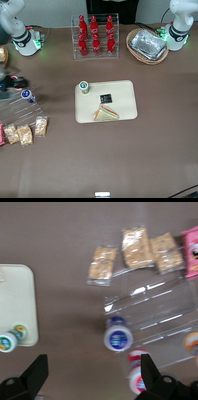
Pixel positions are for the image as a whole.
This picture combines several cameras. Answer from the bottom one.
<question>Give me the depth of pixel x=88, y=337. Give it in inches.</question>
<answer>20.7</answer>
<question>From this vantage point, how far off is the tray at x=13, y=296, in inches?</question>
<answer>20.1</answer>
<question>Could you figure out which of pixel x=109, y=328 and pixel x=129, y=215 is farther away?</question>
<answer>pixel x=129, y=215</answer>
<question>Looking at this photo, what's the depth of pixel x=116, y=272, in inches?</question>
<answer>18.5</answer>
<question>Say the depth of pixel x=13, y=294. Give it in inches.</question>
<answer>20.1</answer>
<question>distance from the tray at x=13, y=296 to pixel x=109, y=328, in inches?</question>
<answer>13.4</answer>
<question>I want to know how far pixel x=50, y=366 is from the camera. Give it in inches.</question>
<answer>22.1</answer>
